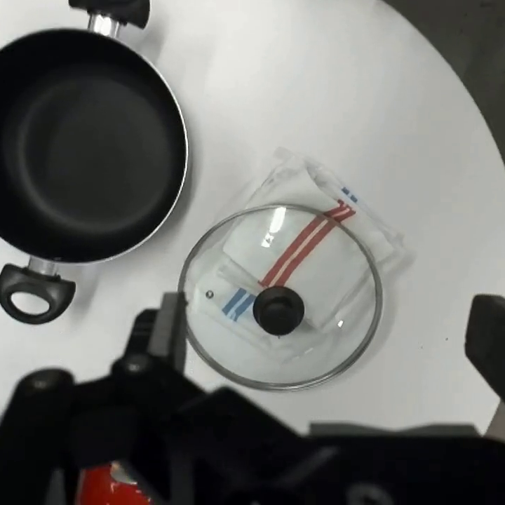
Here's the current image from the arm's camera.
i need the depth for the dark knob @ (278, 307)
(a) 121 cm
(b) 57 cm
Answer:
(b) 57 cm
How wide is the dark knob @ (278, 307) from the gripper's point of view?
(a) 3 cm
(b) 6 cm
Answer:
(b) 6 cm
